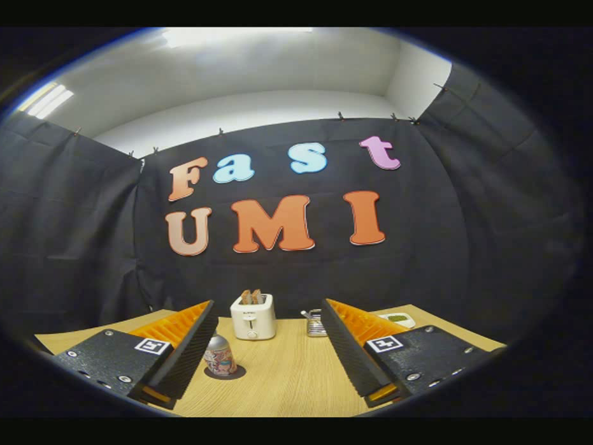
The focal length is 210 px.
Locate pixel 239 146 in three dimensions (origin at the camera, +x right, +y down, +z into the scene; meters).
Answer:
(-0.296, -0.475, 1.034)

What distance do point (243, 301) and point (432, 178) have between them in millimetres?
1122

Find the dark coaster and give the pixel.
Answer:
(239, 372)

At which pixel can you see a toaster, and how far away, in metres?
(253, 317), 0.554 metres

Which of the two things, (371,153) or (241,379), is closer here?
(241,379)

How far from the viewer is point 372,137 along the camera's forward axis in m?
0.99

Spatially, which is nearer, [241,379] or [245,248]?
[241,379]

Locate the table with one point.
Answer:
(290,382)

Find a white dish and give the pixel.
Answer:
(397, 319)

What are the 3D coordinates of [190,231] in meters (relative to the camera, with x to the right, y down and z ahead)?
(-0.536, 0.051, 0.965)

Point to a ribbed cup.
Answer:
(316, 324)

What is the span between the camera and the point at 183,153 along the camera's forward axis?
1.07 metres

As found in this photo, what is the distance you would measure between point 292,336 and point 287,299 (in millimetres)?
261

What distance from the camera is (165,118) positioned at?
5.003 feet

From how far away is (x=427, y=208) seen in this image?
2.952 feet

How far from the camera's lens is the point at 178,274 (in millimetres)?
936

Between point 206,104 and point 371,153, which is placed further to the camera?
point 206,104

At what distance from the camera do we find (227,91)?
162.6 cm

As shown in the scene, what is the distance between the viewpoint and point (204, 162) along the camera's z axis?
1032 mm

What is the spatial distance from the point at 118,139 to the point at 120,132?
142mm

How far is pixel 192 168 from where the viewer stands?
1034 mm

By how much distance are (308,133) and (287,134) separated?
112 mm
